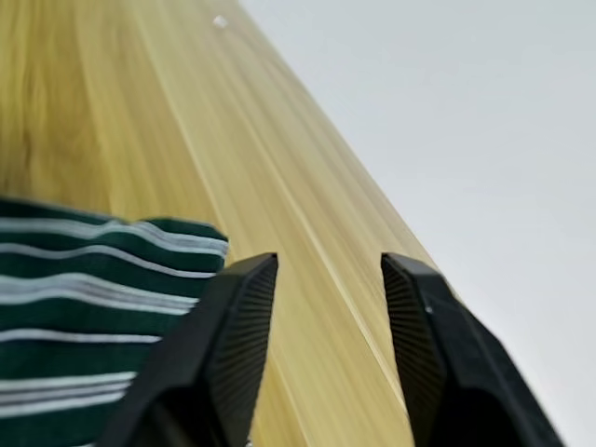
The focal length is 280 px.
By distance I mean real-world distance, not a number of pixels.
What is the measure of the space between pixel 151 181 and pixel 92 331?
0.408 ft

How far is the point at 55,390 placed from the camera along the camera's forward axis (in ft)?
0.451

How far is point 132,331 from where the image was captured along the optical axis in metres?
0.166

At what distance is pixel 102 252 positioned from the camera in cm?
17.3

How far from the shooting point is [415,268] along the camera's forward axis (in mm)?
79

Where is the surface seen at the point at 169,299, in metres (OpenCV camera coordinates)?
(-0.087, 0.039, 0.185)

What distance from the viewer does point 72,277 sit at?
0.160 m

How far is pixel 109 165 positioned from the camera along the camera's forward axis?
0.715ft

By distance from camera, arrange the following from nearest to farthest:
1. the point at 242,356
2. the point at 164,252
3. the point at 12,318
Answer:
the point at 242,356, the point at 12,318, the point at 164,252

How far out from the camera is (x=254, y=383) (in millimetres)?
76

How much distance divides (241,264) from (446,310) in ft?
0.183

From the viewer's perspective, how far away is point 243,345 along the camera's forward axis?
6.8 cm

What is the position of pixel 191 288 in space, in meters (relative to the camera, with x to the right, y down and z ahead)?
(-0.076, 0.033, 0.193)

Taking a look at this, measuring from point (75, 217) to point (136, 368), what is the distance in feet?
0.327

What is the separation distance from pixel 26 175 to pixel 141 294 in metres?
0.108

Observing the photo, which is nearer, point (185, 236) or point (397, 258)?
point (397, 258)

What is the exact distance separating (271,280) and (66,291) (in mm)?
137

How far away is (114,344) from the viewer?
0.158m

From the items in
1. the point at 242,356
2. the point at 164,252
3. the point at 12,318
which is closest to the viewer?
the point at 242,356

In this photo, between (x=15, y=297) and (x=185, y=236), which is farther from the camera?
(x=185, y=236)

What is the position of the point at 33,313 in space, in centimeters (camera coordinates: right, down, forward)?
(-13.9, 3.8, 14.4)

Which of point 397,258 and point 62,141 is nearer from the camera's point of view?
point 397,258

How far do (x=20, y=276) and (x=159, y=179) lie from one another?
0.380ft
